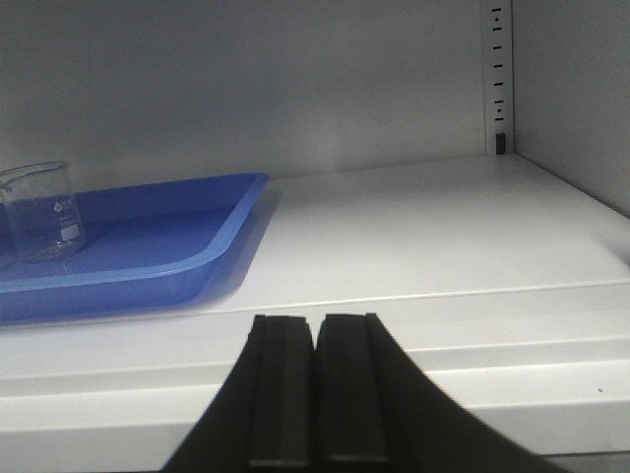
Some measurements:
What depth would a depth sensor at the camera report for the spot at (380, 247)?
34.3 cm.
Work out how far the spot at (60, 62) is from the perforated peg strip near (500, 74).
52.5 cm.
How far off is the spot at (380, 247) from the spot at (440, 125)?
29.7 cm.
What is the true 3D distance from the spot at (404, 143) to the spot at (469, 303)?
37.1 cm.
How far is the perforated peg strip near (500, 74) from me, looking through this camera?
56.1 cm.
Give the depth of the spot at (438, 39) relative to the camera.
55.9 cm.
Camera-to-spot at (60, 62) range?
60.0 cm.
